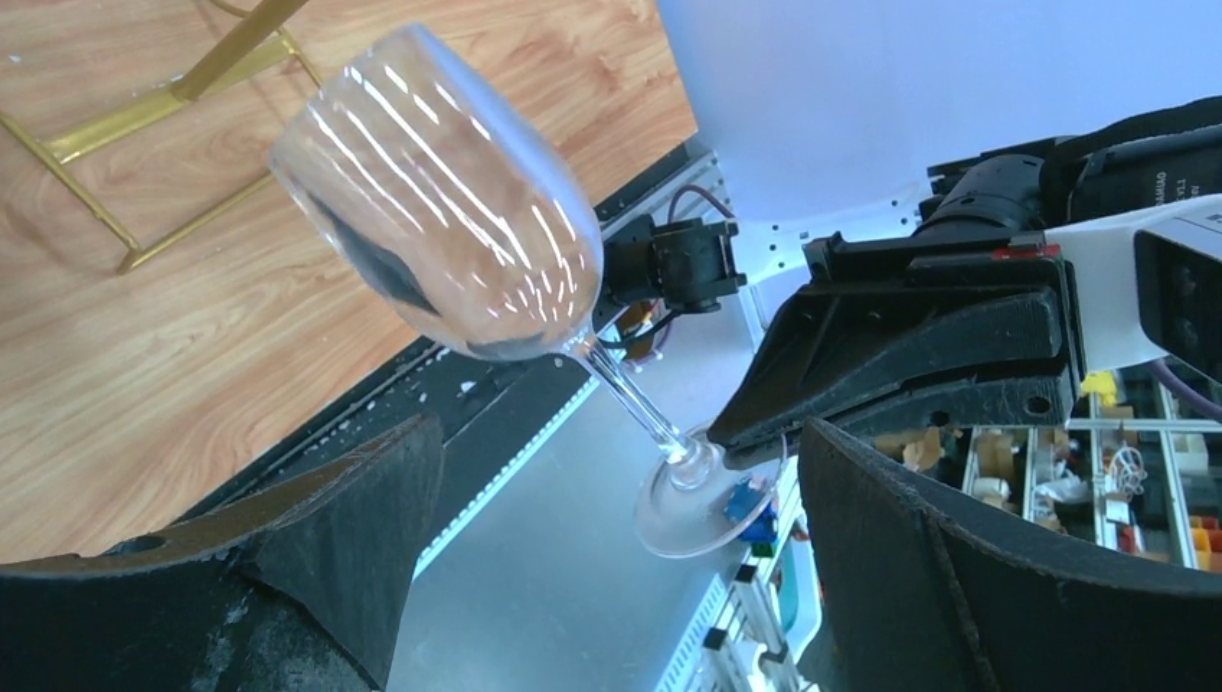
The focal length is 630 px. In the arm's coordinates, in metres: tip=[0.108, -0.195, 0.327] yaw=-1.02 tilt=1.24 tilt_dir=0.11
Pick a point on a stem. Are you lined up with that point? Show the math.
Stem: pixel (676, 446)
Where the gripper would land if lowered straight down: (173, 425)
Error right in the image ≈ 0.077 m
Error up in the image ≈ -0.006 m
Image right, in the arm's axes = (cos(yaw), sin(yaw)) = (cos(-1.02), sin(-1.02)) = (0.523, -0.852)
Image up, in the arm's axes = (-sin(yaw), cos(yaw)) = (0.852, 0.523)
Move = error right × image right + error up × image up = 0.077 × (0.523, -0.852) + (-0.006) × (0.852, 0.523) = (0.035, -0.069) m
Goal = tip + move = (0.108, -0.195) + (0.035, -0.069) = (0.143, -0.264) m
Length of the move = √(0.035² + (-0.069)²) = 0.077 m
Lined up (within 0.02 m)? 0.077 ≥ 0.02, so no
